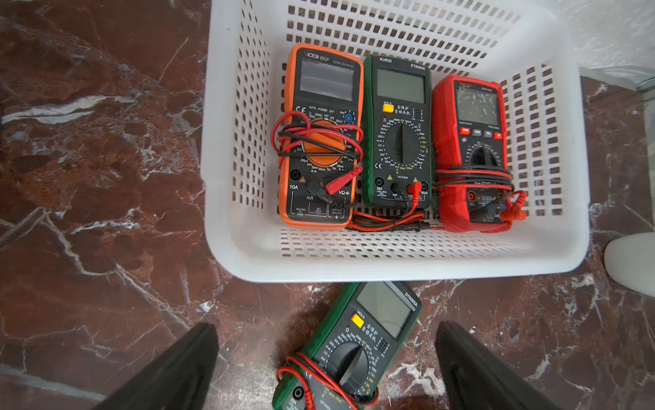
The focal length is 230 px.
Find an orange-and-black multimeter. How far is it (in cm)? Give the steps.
Location: (324, 87)
Edge pixels: (278, 136), (362, 137)
Apparent span = √((362 - 278)² + (137 - 136)²) = 84 px
True span ≈ 8.5 cm
Depth = focal length × true span / apparent span = 230 × 8.5 / 84 = 23.3 cm
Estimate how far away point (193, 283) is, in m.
0.23
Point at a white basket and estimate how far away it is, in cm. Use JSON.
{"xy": [494, 40], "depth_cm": 27.1}
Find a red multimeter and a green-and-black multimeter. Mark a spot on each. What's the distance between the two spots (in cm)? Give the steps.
Red multimeter: pixel (474, 185), depth ≈ 24.4 cm
Green-and-black multimeter: pixel (396, 123), depth ≈ 26.4 cm
Difference in the image plane ≈ 10.2 cm
Depth difference = 26.4 - 24.4 = 2.0 cm
Distance = √(difference in the image plane² + depth difference²) = √(10.2² + 2.0²) = 10.4 cm
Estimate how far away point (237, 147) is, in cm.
17.1
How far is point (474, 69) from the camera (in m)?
0.31
